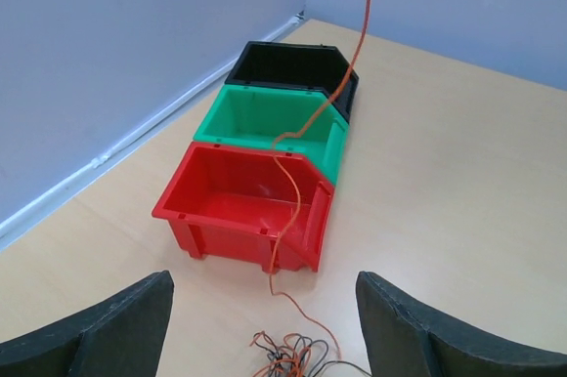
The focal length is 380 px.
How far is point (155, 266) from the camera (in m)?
0.454
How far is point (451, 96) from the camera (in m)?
0.612
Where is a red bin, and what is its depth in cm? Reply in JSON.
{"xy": [227, 202], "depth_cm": 50.5}
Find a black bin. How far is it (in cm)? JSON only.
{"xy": [266, 64], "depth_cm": 61.0}
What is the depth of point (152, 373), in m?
0.126
